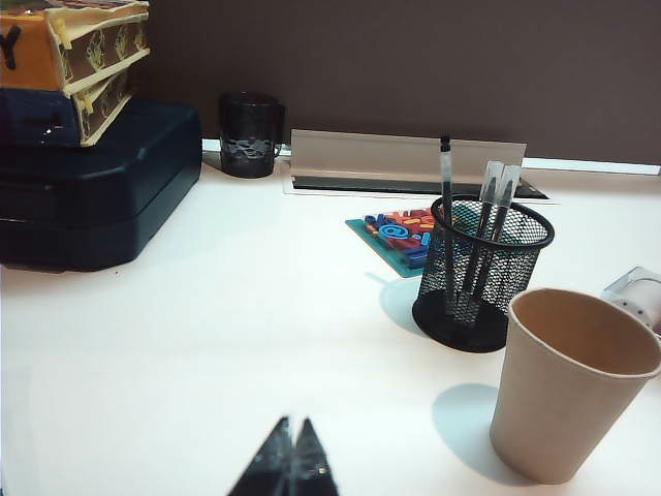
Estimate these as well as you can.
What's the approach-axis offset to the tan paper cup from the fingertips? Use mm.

107 mm.

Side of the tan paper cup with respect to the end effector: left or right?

Right.

